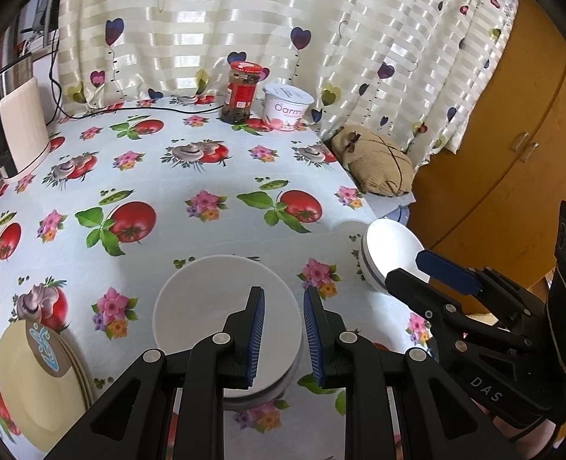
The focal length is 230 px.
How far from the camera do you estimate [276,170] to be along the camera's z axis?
38.8 centimetres

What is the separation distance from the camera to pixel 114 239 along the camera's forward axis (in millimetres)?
227

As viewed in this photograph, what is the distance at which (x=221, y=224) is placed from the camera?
0.288 m

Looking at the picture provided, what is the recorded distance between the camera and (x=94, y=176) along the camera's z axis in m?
0.268

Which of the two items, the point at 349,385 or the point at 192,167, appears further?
the point at 192,167

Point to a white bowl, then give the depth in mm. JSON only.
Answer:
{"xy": [208, 303], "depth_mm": 166}

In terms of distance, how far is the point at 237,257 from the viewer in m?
0.187

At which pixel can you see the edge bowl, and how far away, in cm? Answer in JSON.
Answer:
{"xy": [391, 246], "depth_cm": 30.3}

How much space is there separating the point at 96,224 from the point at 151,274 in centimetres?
11.5

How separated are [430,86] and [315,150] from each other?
1.963ft

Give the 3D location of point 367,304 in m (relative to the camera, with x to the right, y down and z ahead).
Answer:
(0.111, 0.097, 0.277)

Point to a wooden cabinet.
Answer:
(508, 153)

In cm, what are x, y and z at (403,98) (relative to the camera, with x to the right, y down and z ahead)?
(45.5, -50.0, 68.0)

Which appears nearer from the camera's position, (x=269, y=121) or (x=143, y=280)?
(x=143, y=280)

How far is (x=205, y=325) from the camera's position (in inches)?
6.13

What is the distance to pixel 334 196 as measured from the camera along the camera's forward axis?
0.391m

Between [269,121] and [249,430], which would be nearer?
[249,430]

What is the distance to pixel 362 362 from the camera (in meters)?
0.063

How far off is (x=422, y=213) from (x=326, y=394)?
956 millimetres

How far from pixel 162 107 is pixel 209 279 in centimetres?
48.1
